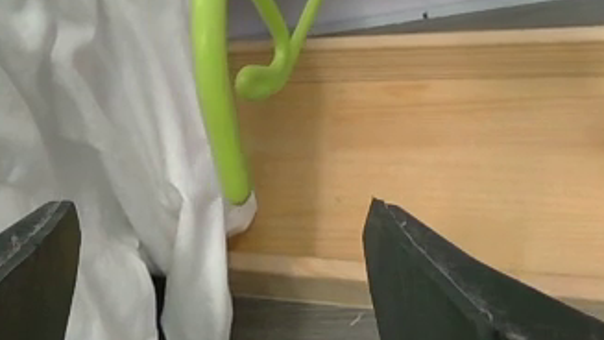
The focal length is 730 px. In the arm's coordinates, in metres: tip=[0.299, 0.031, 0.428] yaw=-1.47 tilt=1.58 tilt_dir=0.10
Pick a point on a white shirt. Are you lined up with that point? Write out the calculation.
White shirt: at (0, 50)
Going straight down, the gripper lands: below the picture
Error right in the picture ≈ -0.102 m
Error up in the picture ≈ 0.121 m
Picture right, in the arm's axes = (cos(yaw), sin(yaw)) = (cos(-1.47), sin(-1.47)) = (0.101, -0.995)
Picture up, in the arm's axes = (-sin(yaw), cos(yaw)) = (0.995, 0.101)
Move = error right × picture right + error up × picture up = -0.102 × (0.101, -0.995) + 0.121 × (0.995, 0.101) = (0.110, 0.114) m
New position = tip + move = (0.299, 0.031) + (0.110, 0.114) = (0.409, 0.145) m
Length of the move = √(0.110² + 0.114²) = 0.158 m
Lined up (within 0.02 m)? 0.158 ≥ 0.02, so no
